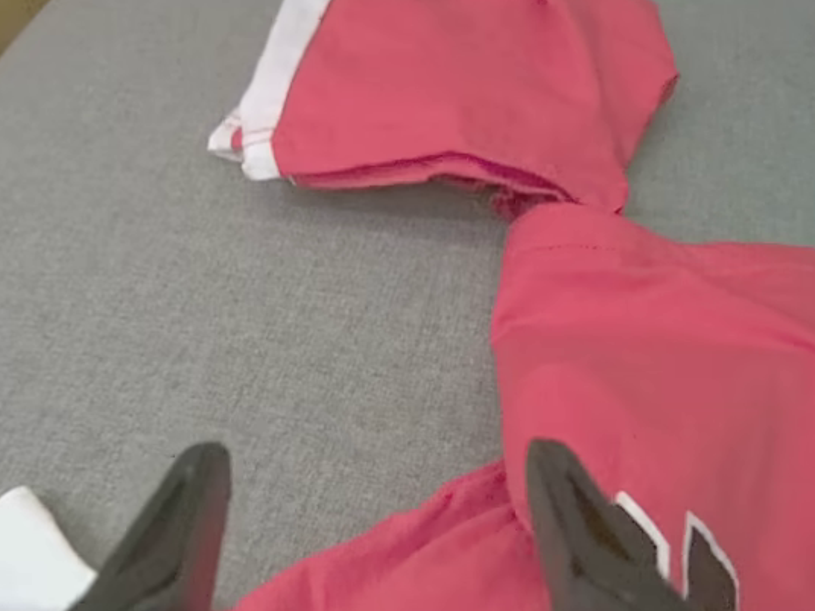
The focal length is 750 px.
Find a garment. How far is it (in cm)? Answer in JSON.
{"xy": [467, 70], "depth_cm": 27.6}
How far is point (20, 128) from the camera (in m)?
0.329
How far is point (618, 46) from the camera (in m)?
0.305
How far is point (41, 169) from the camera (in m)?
0.311
